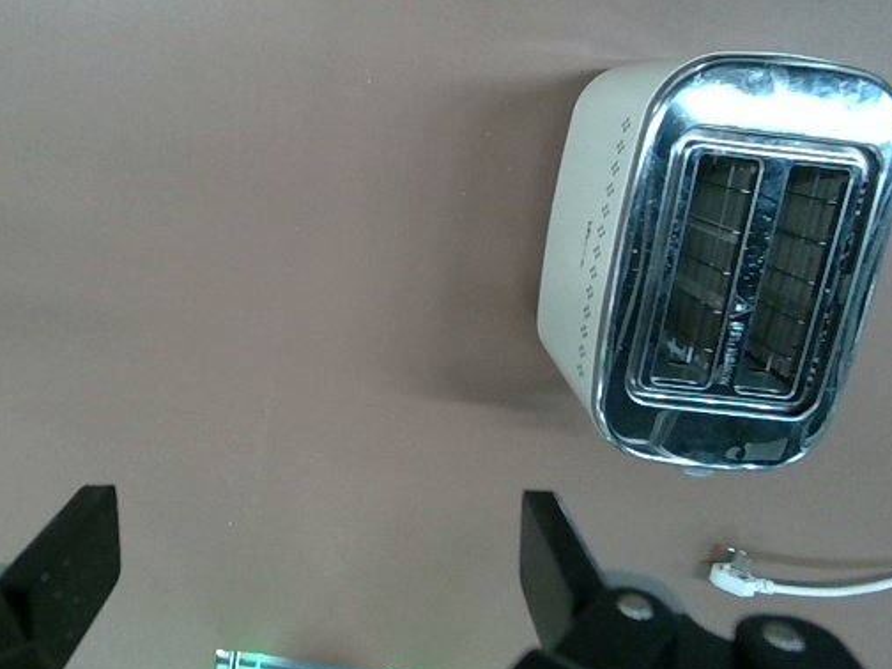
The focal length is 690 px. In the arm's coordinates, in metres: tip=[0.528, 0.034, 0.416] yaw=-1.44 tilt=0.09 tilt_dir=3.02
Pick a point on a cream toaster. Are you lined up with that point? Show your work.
Cream toaster: pixel (737, 280)
Going straight down, the gripper lands at: (363, 228)
Offset right in the image ≈ 0.224 m
Offset up in the image ≈ -0.005 m
Image right, in the arm's axes = (cos(yaw), sin(yaw)) = (cos(-1.44), sin(-1.44)) = (0.130, -0.991)
Image up, in the arm's axes = (-sin(yaw), cos(yaw)) = (0.991, 0.130)
Move = offset right * image right + offset up * image up = 0.224 * (0.130, -0.991) + (-0.005) * (0.991, 0.130) = (0.024, -0.223) m
Target = tip + move = (0.528, 0.034) + (0.024, -0.223) = (0.552, -0.189) m
Distance to move = sqrt(0.024^2 + (-0.223)^2) = 0.224 m
Lined up (within 0.02 m)? 0.224 >= 0.02, so no
